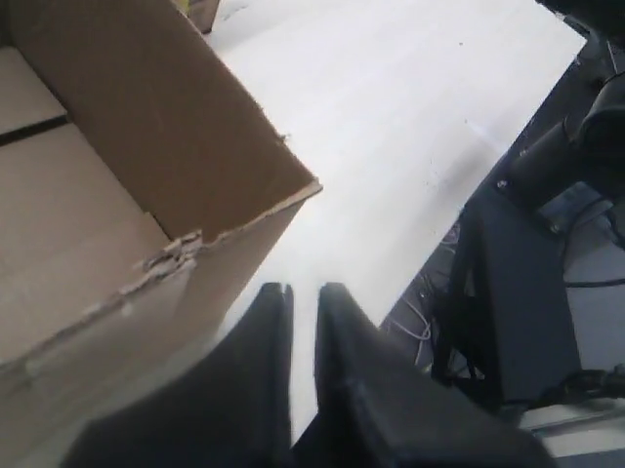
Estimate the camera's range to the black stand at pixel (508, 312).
51.4 cm.

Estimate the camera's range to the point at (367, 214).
48.0 cm.

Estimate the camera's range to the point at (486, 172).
57.3 cm.

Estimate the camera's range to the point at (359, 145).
52.6 cm.

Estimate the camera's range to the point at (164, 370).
34.1 cm.

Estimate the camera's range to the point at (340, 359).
8.1 cm.

